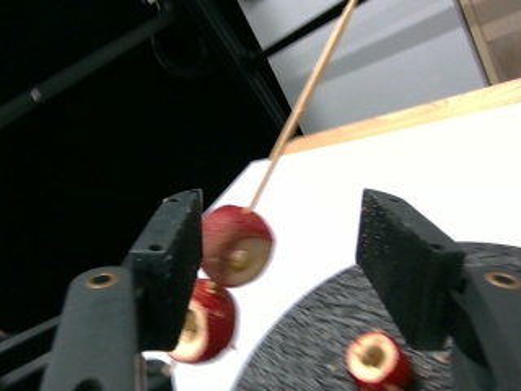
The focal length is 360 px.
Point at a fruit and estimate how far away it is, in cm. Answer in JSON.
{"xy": [212, 313], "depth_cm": 12.4}
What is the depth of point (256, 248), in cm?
12.9
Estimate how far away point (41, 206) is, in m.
1.051
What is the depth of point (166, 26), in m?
1.330
